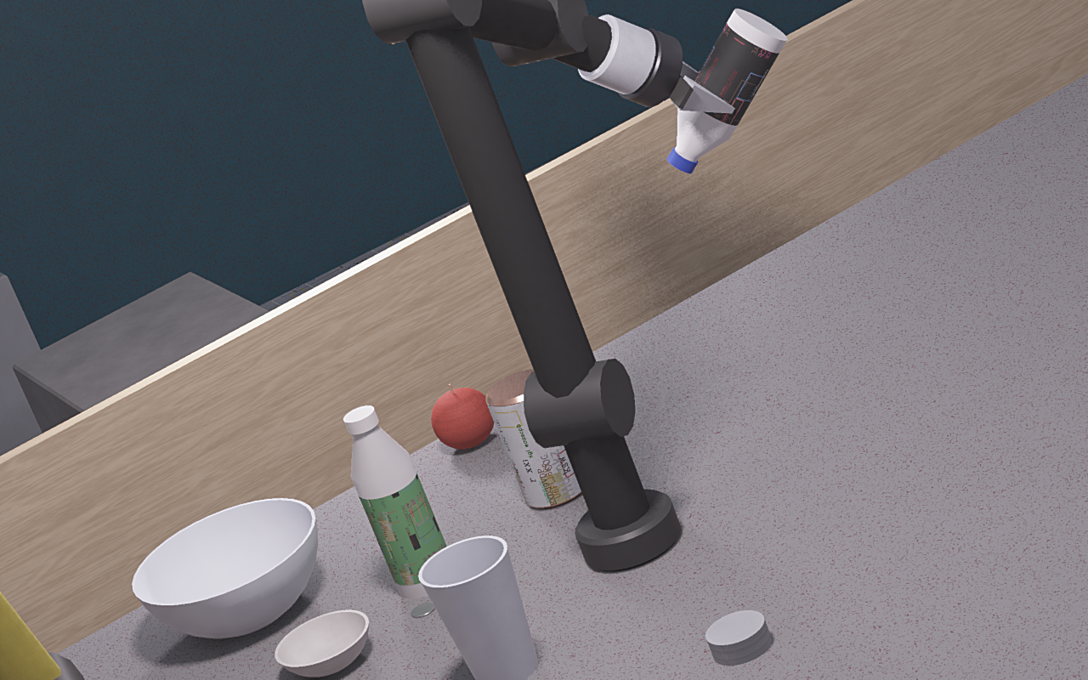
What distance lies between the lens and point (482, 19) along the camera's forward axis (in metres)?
2.747

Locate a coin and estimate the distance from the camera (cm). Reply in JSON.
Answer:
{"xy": [422, 609], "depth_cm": 287.1}

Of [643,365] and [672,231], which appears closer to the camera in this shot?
[643,365]

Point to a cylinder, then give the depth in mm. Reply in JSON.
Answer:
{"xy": [739, 637], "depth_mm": 2581}

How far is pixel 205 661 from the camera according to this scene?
2.935m

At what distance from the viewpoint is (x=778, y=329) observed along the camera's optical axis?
10.392 ft

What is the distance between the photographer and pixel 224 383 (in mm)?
3376

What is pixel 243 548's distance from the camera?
305.2 cm

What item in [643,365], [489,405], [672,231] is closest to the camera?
[489,405]

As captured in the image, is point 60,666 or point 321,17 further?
point 321,17

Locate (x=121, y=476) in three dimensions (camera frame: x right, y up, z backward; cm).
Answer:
(-45.5, -14.7, -334.2)

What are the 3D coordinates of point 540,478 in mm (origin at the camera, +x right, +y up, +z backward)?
(-4, -132, -2957)

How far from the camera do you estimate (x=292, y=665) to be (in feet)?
9.188

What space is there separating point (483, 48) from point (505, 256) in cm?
358.8

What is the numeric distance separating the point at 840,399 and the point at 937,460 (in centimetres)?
20.2

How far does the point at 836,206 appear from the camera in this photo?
3698mm

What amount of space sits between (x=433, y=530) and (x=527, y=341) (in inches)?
9.65

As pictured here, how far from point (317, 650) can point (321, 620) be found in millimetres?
28

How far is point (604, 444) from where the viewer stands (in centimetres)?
277.6
